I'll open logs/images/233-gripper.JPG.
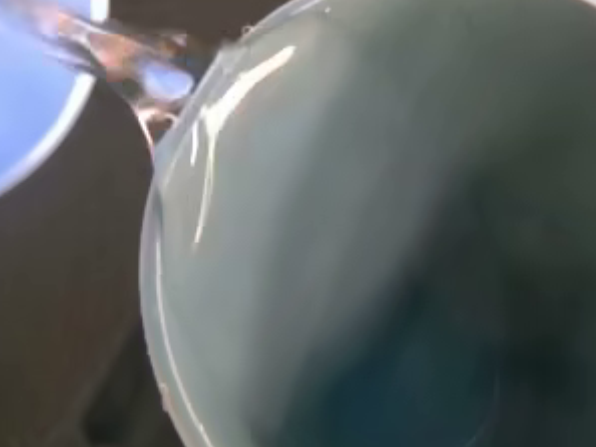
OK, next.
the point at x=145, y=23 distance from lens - 0.267m
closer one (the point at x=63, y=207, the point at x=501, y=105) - the point at x=501, y=105
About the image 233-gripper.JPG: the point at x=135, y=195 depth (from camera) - 0.283m
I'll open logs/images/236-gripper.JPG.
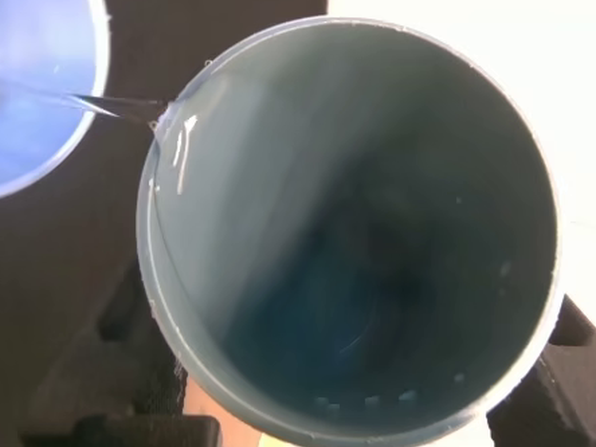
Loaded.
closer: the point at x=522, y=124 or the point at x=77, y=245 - the point at x=522, y=124
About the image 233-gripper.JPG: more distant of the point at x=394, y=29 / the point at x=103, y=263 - the point at x=103, y=263
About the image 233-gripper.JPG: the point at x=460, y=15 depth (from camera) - 0.082m
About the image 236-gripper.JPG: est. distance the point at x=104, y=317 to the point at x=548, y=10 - 0.497m
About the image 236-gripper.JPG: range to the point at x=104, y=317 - 0.081m
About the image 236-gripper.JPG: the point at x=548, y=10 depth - 0.424m
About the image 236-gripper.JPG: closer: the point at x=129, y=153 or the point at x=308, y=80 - the point at x=308, y=80
